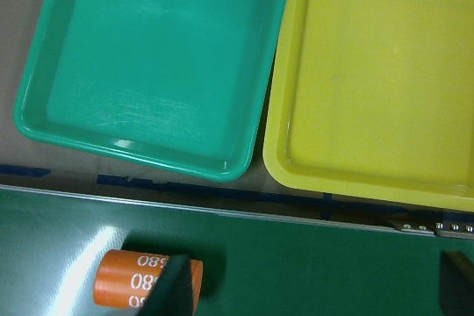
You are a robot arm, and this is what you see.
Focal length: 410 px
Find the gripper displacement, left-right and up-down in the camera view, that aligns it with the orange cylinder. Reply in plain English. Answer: Move 0.14 metres to the left and 0.10 metres down to align with the orange cylinder.
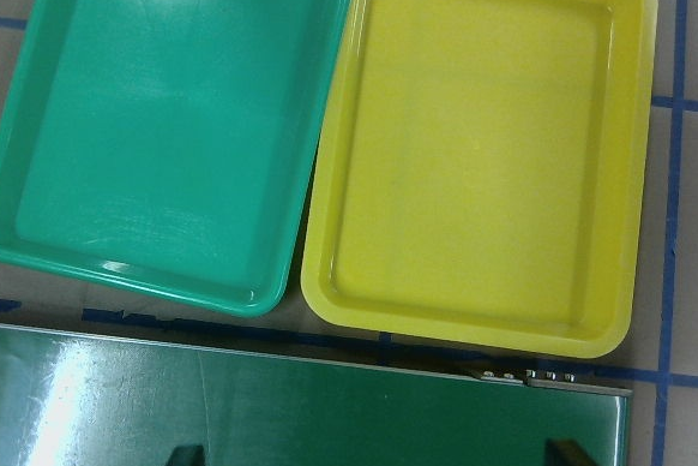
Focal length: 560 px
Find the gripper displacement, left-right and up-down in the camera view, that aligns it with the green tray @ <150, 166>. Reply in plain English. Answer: Move 0.16 metres to the left and 0.10 metres up to align with the green tray @ <150, 166>.
